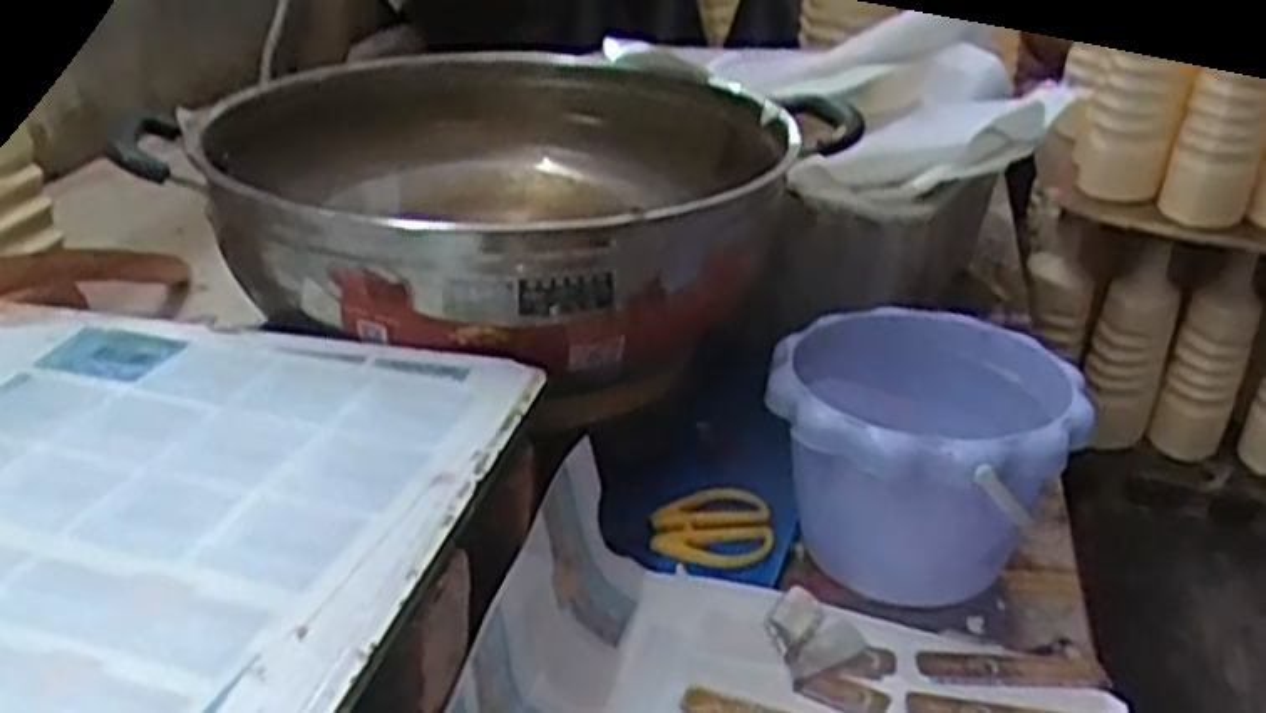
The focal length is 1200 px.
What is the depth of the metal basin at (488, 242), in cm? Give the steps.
Edge pixels: (109, 143), (759, 266)
True size ≈ 37.6 cm
Size in the image = √((759 − 109)² + (266 − 143)²) = 662 px
Depth = focal length × true size ÷ size in the image = 1200 × 37.6 ÷ 662 = 68.2 cm
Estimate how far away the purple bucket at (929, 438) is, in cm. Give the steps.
Edge pixels: (766, 407), (1094, 407)
True size ≈ 17.4 cm
Size in the image = 1094 − 766 = 328 px
Depth = focal length × true size ÷ size in the image = 1200 × 17.4 ÷ 328 = 63.7 cm
